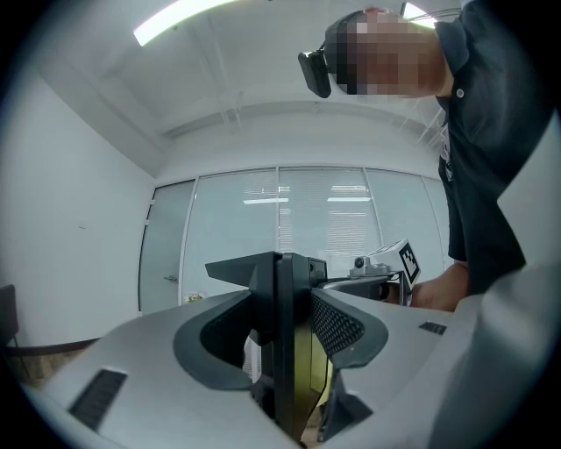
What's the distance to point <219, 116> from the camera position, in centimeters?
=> 168.6 cm
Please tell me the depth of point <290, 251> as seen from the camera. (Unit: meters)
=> 1.207 m
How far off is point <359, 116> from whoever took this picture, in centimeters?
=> 162.9 cm
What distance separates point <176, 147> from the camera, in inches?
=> 70.2 in
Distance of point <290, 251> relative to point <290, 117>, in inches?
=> 78.3 in
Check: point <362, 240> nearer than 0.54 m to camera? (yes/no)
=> No
